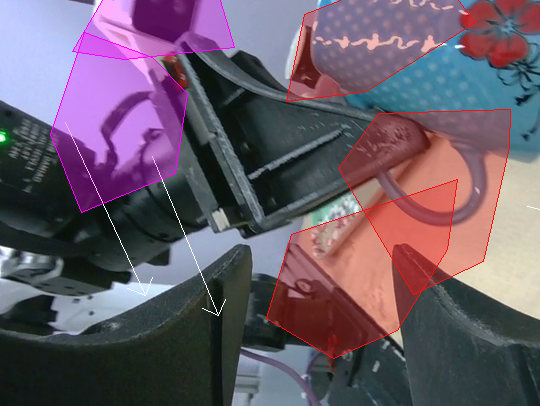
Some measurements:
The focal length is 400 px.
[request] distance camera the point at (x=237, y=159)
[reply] 18.9 centimetres
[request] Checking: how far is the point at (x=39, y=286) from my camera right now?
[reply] 29.2 centimetres
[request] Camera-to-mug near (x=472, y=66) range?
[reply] 13.2 centimetres
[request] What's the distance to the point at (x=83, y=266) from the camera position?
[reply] 27.3 centimetres
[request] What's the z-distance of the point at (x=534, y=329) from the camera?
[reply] 6.4 centimetres
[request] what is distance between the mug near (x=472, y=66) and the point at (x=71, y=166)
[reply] 19.5 centimetres
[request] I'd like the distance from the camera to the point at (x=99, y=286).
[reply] 28.5 centimetres
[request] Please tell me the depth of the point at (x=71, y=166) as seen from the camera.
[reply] 22.1 centimetres
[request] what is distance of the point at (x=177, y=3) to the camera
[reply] 22.7 centimetres
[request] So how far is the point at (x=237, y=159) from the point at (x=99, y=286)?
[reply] 15.7 centimetres
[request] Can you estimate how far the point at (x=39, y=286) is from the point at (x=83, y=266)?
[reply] 4.4 centimetres
